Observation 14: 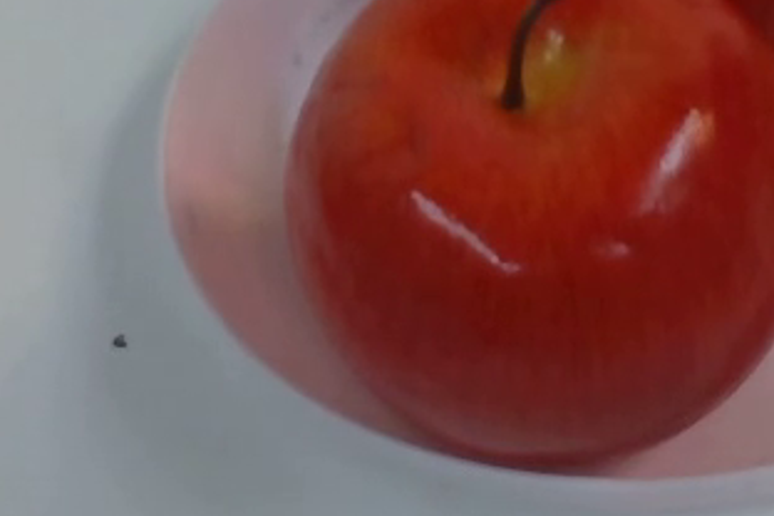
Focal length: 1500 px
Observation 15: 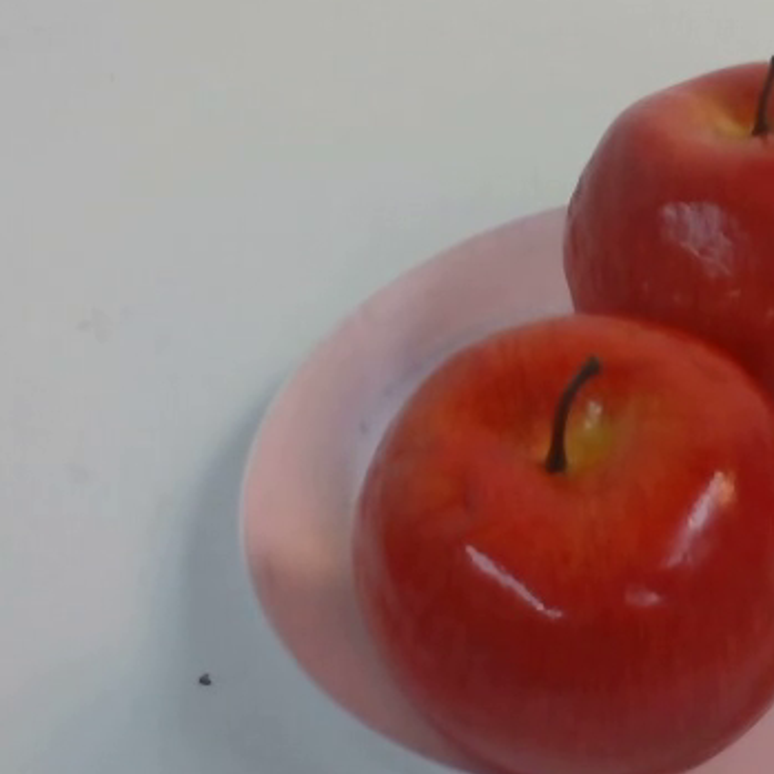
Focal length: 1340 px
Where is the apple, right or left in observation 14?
right

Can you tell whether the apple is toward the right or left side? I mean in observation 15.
right

